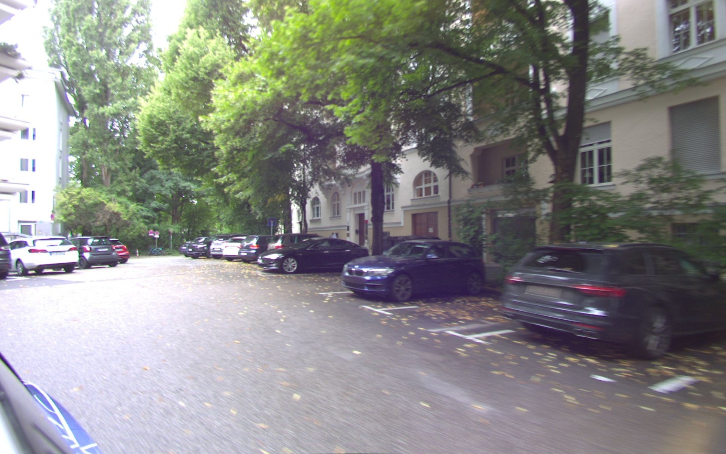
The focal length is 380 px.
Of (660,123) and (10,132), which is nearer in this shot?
(660,123)

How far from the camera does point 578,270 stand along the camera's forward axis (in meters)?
4.69

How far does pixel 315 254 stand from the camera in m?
15.2

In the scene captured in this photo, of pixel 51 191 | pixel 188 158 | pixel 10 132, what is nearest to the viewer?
pixel 10 132

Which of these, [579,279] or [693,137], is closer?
[579,279]

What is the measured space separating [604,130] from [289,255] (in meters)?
12.9

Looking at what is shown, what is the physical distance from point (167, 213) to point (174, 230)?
5.61 meters

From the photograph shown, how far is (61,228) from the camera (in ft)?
127

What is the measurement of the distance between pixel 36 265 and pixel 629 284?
1797cm

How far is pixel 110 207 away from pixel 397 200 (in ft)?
93.8

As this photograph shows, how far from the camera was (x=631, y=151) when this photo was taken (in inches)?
535

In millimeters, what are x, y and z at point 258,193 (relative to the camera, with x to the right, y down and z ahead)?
(-4519, -1442, 17225)

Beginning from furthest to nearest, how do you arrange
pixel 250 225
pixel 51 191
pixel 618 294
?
pixel 51 191 > pixel 250 225 > pixel 618 294

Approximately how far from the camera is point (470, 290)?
9943 mm

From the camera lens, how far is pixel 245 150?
37.5ft

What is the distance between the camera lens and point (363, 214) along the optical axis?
3036cm

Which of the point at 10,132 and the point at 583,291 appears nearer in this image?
the point at 583,291

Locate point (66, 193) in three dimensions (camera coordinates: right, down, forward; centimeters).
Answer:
(-2683, -288, 3478)

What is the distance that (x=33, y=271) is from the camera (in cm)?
1518

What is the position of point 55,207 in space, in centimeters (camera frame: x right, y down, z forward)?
(-2857, -165, 3574)

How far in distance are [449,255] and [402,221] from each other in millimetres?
14196

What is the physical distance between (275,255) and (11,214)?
31.4 meters

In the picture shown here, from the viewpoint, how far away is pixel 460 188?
20.6 metres
